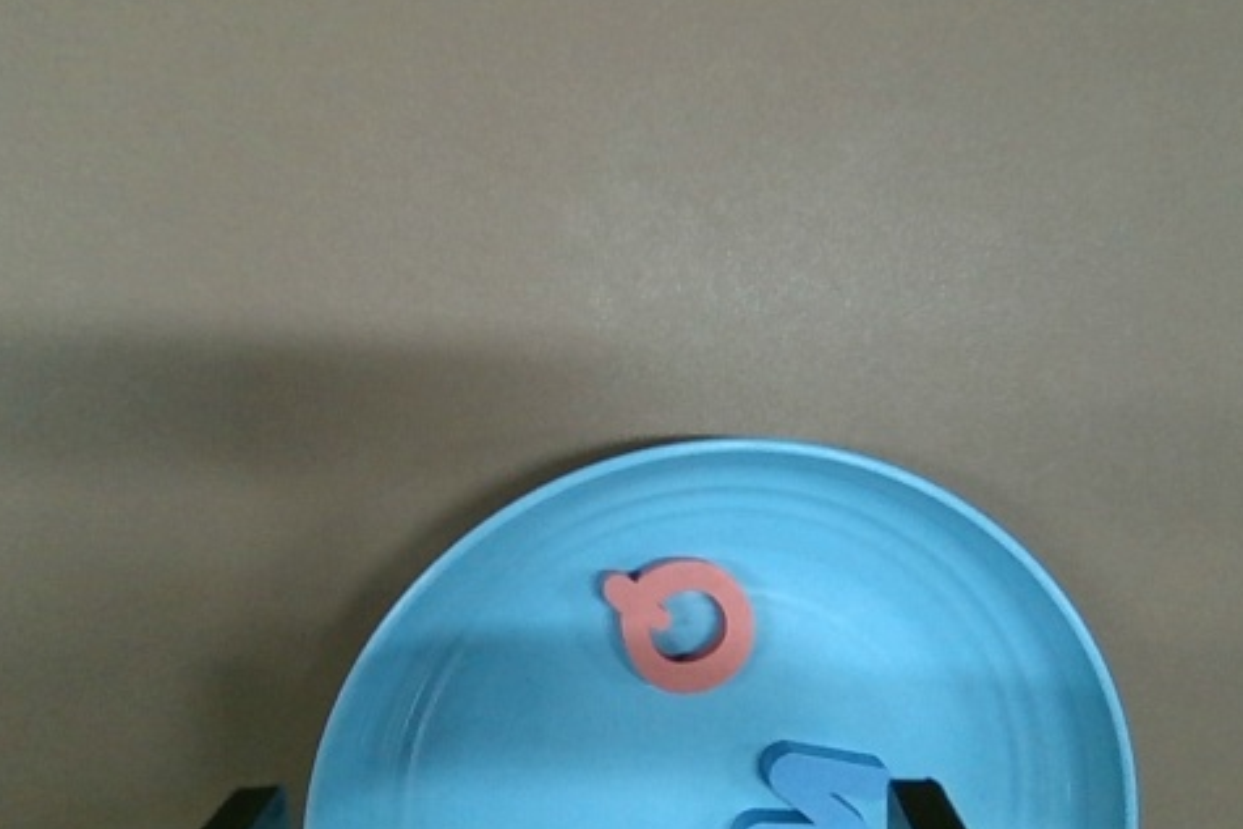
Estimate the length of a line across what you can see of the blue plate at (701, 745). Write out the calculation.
Physical size ~ 18.9 cm
Edges: (323, 745), (1129, 745)
Apparent size = 1129 - 323 = 806 px
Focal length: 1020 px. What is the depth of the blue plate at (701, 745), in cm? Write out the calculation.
Depth = focal length * physical size / apparent size = 1020 * 18.9 / 806 = 23.9 cm
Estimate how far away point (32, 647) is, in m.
0.240
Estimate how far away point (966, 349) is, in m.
0.258
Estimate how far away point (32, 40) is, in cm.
23.0
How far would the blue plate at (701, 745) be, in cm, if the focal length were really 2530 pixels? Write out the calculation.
Depth = focal length * physical size / apparent size = 2530 * 18.9 / 806 = 59.3 cm
